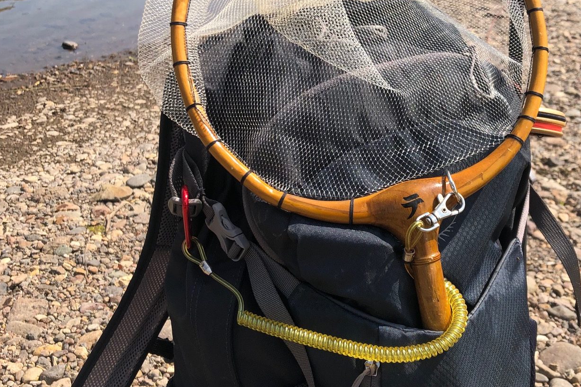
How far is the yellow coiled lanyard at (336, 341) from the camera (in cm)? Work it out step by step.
Endpoints: (184, 255), (465, 302)
True span ≈ 19.8 cm
Span in pixels = √((465 − 184)² + (302 − 255)²) = 285 px
Focal length ≈ 830 px
Distance = focal length × true span ÷ span in pixels = 830 × 19.8 ÷ 285 = 57.7 cm
